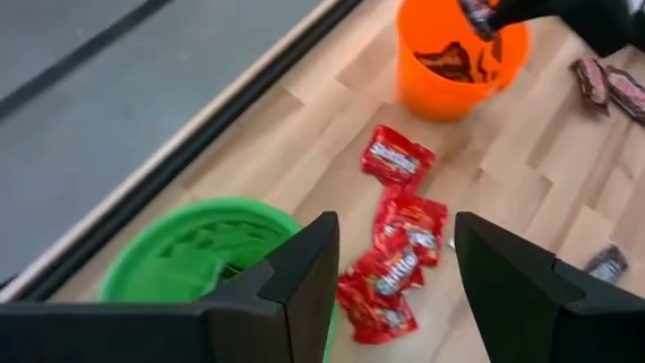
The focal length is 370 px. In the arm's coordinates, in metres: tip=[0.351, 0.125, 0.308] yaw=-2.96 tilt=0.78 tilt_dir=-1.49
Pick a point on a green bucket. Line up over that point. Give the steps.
Green bucket: at (222, 232)
Where the gripper would land: (350, 298)
Gap right in the image ~ -0.118 m
Gap up in the image ~ 0.050 m
Image right, in the arm's axes = (cos(yaw), sin(yaw)) = (cos(-2.96), sin(-2.96)) = (-0.984, -0.181)
Image up, in the arm's axes = (-sin(yaw), cos(yaw)) = (0.181, -0.984)
Move = gap right * image right + gap up * image up = -0.118 * (-0.984, -0.181) + 0.050 * (0.181, -0.984) = (0.125, -0.028) m
New position = tip + move = (0.351, 0.125) + (0.125, -0.028) = (0.476, 0.097) m
Length of the move = sqrt(0.125**2 + (-0.028)**2) = 0.128 m
Lined up to begin with (within 0.02 m)? 0.128 >= 0.02, so no
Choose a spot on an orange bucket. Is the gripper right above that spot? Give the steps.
Orange bucket: at (441, 98)
Where the gripper would land: (350, 298)
Gap right in the image ~ 0.094 m
Gap up in the image ~ 0.202 m
Image right, in the arm's axes = (cos(yaw), sin(yaw)) = (cos(-2.96), sin(-2.96)) = (-0.984, -0.181)
Image up, in the arm's axes = (-sin(yaw), cos(yaw)) = (0.181, -0.984)
Move = gap right * image right + gap up * image up = 0.094 * (-0.984, -0.181) + 0.202 * (0.181, -0.984) = (-0.056, -0.216) m
New position = tip + move = (0.351, 0.125) + (-0.056, -0.216) = (0.295, -0.091) m
Length of the move = sqrt((-0.056)**2 + (-0.216)**2) = 0.223 m
Lined up (within 0.02 m)? 0.223 >= 0.02, so no
